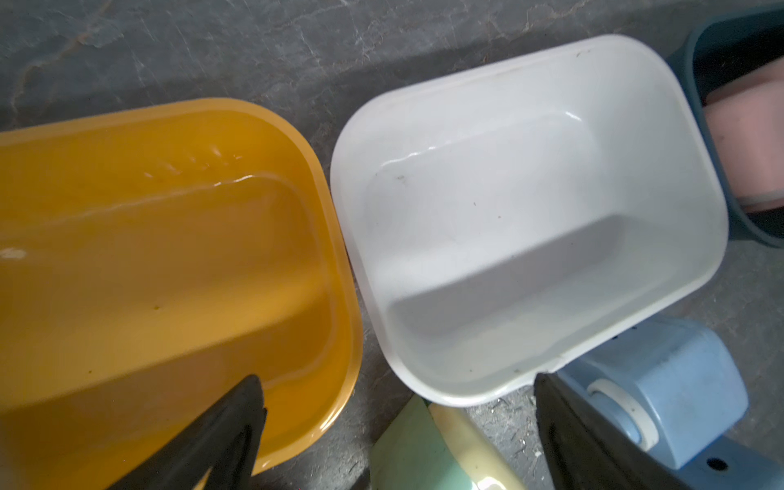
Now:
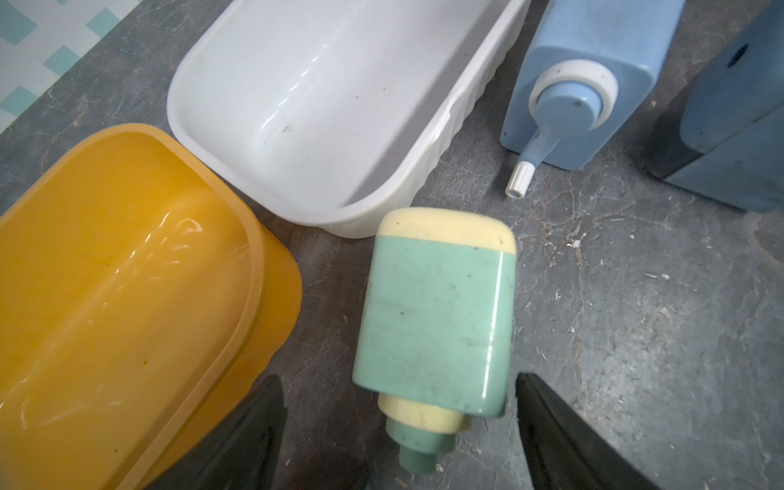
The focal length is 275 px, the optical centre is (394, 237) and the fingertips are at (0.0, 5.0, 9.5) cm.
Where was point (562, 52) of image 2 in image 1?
[645, 403]
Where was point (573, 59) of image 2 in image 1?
[647, 414]
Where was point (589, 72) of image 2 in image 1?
[648, 432]
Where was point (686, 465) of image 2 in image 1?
out of view
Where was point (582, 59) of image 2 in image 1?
[652, 420]
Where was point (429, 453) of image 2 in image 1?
out of view
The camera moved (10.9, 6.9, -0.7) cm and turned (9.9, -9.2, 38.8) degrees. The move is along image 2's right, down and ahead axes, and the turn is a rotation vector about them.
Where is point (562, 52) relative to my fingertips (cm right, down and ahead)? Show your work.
Same point in image 1: (645, 403)
Lens distortion: small
With the camera's turn undone = (645, 403) rotated by (-9.9, 9.2, -38.8) degrees = (852, 233)
Shift in x = 852 - 562 = 290 px
Pixels from centre = 852 - 394 = 458 px
Depth = (focal length * move right - pixels from centre * move ahead) / shift = (275 * 10.9 - 458 * (-0.7)) / 290 = (2997.5 - (-320.6)) / 290 = 3318.1 / 290 = 11.4 cm
Right of the camera ≈ 7.0 cm
Down from the camera ≈ -7.2 cm
From the fingertips = (right, down, depth) - fingertips = (7.0, -7.2, 11.4) - (0.0, 5.0, 9.5) = (7.0, -12.2, 1.9) cm
Between the fingers? no
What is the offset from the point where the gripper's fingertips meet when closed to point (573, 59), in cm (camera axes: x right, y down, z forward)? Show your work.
Same point in image 1: (647, 414)
Lens distortion: small
With the camera's turn undone = (647, 414) rotated by (-9.9, 9.2, -38.8) degrees = (868, 243)
Shift in x = 868 - 573 = 295 px
Pixels from centre = 868 - 394 = 474 px
Depth = (focal length * move right - pixels from centre * move ahead) / shift = (275 * 10.9 - 474 * (-0.7)) / 295 = (2997.5 - (-331.8)) / 295 = 3329.3 / 295 = 11.3 cm
Right of the camera ≈ 7.4 cm
Down from the camera ≈ -6.9 cm
From the fingertips = (right, down, depth) - fingertips = (7.4, -6.9, 11.3) - (0.0, 5.0, 9.5) = (7.4, -11.9, 1.8) cm
Between the fingers? no
